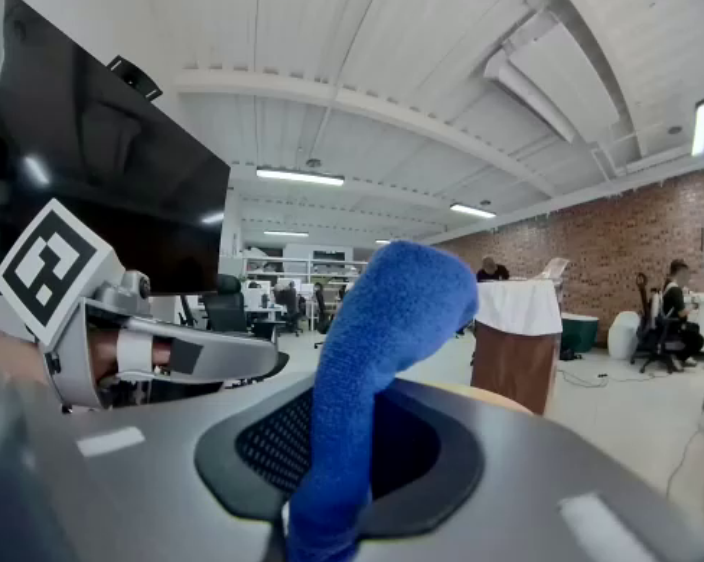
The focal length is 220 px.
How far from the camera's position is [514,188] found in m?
3.133

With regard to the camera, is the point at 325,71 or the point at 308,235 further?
the point at 308,235

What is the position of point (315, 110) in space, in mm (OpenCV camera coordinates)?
(-372, -1771, 1867)

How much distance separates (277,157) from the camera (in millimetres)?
2734

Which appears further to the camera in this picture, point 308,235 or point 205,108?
point 308,235

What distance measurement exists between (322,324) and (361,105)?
9.487 feet

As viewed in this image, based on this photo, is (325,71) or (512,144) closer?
(325,71)

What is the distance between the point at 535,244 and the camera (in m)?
3.404

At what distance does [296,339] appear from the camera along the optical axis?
13.422 feet

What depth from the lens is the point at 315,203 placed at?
444.9cm

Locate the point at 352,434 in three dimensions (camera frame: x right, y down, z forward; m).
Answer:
(0.001, 0.062, 0.079)

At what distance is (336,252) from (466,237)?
324.0 cm

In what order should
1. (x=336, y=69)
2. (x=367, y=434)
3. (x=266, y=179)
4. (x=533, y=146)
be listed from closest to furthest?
(x=367, y=434), (x=336, y=69), (x=533, y=146), (x=266, y=179)

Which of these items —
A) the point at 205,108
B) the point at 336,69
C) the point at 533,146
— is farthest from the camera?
the point at 533,146

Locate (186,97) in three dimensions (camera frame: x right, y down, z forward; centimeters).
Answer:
(-163.4, -181.0, 140.0)

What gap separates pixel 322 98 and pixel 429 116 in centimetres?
116.2

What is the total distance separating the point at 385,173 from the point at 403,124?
1.290 metres

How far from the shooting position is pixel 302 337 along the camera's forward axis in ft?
13.814

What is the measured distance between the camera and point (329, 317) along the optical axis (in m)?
3.221

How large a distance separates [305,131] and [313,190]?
161.2 centimetres

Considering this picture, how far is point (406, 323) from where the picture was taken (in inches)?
3.22

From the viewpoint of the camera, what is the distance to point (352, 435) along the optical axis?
79 millimetres

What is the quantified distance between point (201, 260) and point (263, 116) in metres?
1.998
